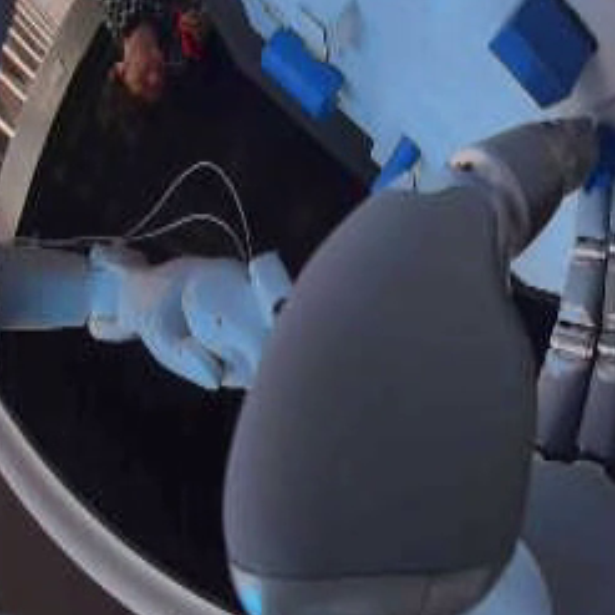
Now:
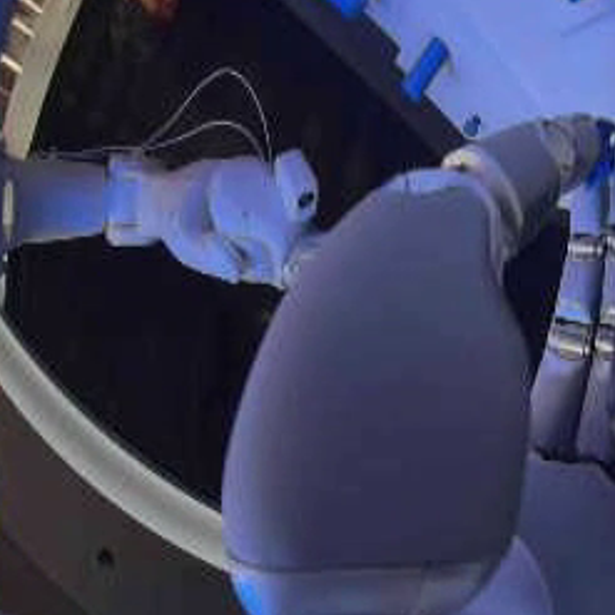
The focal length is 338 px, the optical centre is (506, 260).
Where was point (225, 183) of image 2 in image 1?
[201, 286]
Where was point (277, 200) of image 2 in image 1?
[253, 305]
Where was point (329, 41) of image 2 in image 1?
[310, 131]
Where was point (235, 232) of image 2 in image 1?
[210, 339]
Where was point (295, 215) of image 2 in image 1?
[272, 323]
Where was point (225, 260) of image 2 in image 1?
[201, 365]
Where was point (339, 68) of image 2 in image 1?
[321, 159]
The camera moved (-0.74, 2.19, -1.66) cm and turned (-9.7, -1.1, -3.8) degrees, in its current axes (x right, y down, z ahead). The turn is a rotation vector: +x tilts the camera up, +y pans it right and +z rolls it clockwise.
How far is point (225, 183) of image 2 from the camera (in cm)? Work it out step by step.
Same point in image 1: (201, 286)
Lens distortion: too large to triangulate
Depth ≈ 27.1 cm
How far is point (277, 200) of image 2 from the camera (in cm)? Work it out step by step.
Same point in image 1: (253, 305)
Lens distortion: too large to triangulate
Depth ≈ 29.4 cm
